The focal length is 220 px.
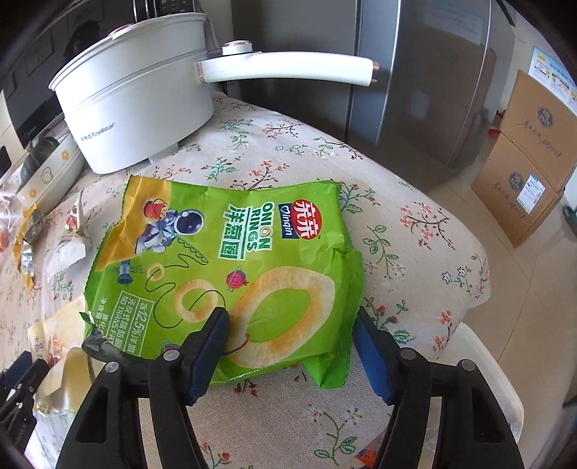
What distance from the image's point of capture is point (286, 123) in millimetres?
252

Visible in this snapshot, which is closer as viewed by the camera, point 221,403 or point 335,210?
point 221,403

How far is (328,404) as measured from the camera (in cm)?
9.5

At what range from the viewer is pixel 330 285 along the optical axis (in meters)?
0.114

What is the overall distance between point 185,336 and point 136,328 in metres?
0.033

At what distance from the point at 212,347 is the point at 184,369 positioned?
0.77 inches

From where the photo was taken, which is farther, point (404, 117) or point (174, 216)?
point (404, 117)

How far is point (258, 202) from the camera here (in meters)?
0.159

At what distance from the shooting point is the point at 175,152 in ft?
0.764

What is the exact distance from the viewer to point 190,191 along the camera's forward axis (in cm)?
16.4

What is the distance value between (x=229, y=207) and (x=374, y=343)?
13.4cm

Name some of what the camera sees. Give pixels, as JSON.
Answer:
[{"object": "steel fridge", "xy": [426, 83]}]

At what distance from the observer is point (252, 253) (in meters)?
0.134

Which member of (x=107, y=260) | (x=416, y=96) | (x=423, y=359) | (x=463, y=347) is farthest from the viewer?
(x=416, y=96)

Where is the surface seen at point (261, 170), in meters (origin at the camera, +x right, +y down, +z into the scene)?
(-0.027, -0.079, 0.199)

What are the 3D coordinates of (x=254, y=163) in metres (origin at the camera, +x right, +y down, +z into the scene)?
(-0.035, -0.090, 0.207)

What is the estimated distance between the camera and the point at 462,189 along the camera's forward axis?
65.9cm

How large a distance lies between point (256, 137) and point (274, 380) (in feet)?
0.813
